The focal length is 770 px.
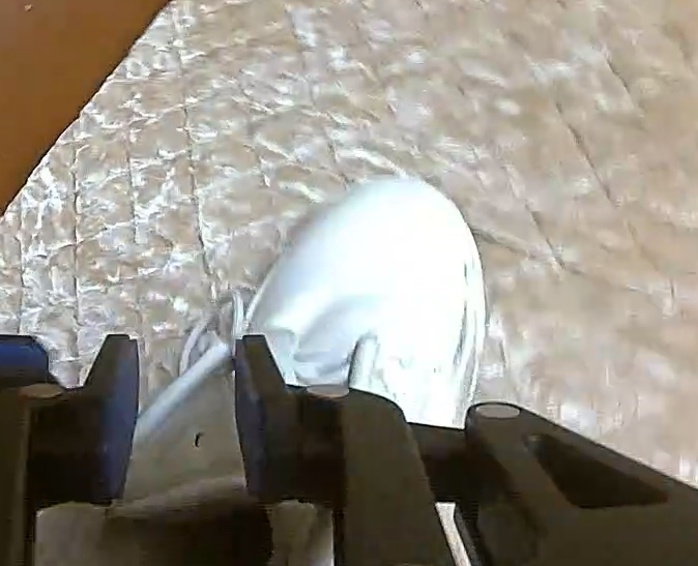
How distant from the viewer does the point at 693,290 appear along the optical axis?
0.37 meters

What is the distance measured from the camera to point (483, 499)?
85 mm

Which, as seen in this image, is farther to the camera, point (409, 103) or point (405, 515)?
point (409, 103)

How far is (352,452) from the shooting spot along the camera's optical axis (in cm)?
8.7

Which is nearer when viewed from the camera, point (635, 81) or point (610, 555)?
point (610, 555)

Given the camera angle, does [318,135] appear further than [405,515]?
Yes

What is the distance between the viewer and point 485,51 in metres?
0.48

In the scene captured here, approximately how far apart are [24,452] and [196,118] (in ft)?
1.51

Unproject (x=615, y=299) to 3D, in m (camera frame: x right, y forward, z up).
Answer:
(0.135, 0.375, -0.010)

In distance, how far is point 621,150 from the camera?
0.42 metres

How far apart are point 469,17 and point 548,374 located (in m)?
0.26

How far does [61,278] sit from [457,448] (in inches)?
16.65

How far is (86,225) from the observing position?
1.601 ft

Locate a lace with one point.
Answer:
[199,367]

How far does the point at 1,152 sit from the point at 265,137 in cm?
19.6

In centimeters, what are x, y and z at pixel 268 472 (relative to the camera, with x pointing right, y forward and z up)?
(-1.0, 9.8, -2.4)

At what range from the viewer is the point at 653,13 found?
1.532 ft

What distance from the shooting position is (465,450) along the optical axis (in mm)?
94
